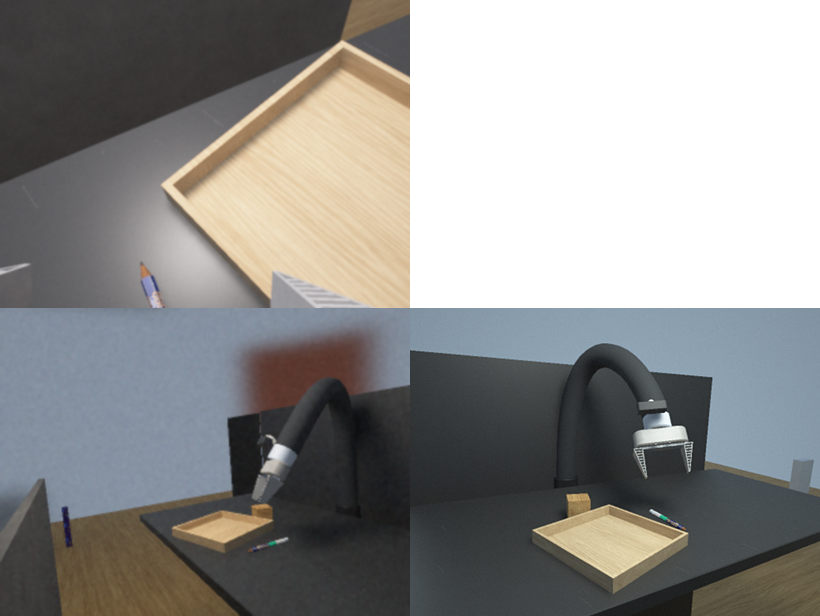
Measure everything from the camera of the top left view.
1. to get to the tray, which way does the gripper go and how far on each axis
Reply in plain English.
The arm brings its fingertips to the tray by translating the gripper 14.5 centimeters right, 1.6 centimeters up and 14.4 centimeters forward.
